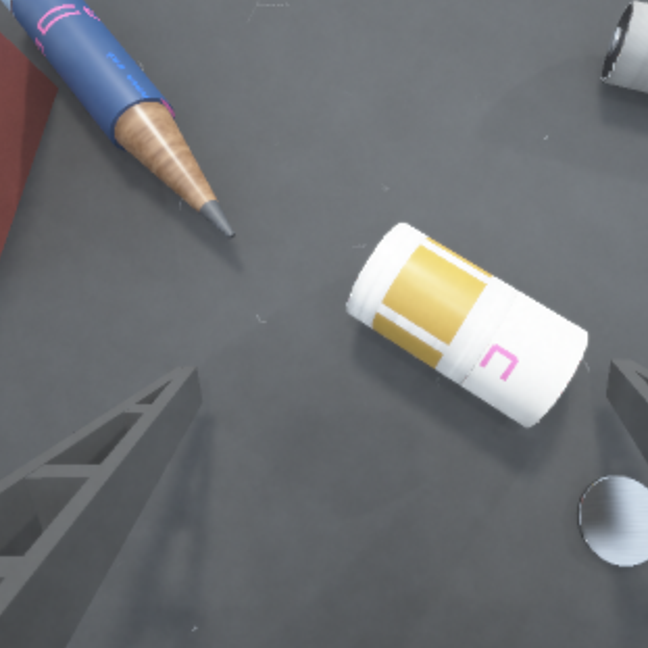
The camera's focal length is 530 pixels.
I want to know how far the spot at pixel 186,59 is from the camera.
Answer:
162 mm
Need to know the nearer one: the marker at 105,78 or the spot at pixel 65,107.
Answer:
The marker at 105,78
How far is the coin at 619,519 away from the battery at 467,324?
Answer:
61 mm
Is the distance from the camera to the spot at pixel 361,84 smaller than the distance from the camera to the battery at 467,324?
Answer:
No
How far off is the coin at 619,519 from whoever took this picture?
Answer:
120 mm
